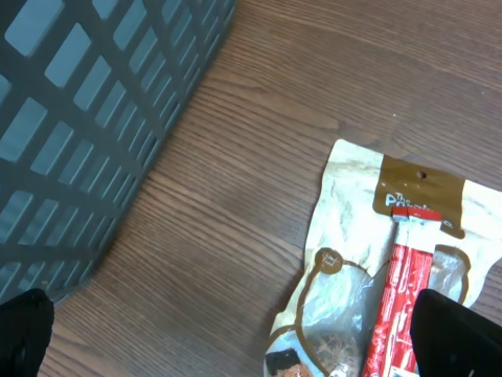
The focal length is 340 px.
the red stick packet near 390,357 left-right relation to gripper - right
forward reach from the gripper tips to the red stick packet near 390,357 - 8.8 centimetres
lateral correction for the snack bag near 374,182 - right
the snack bag near 374,182 observed depth - 29.2 centimetres
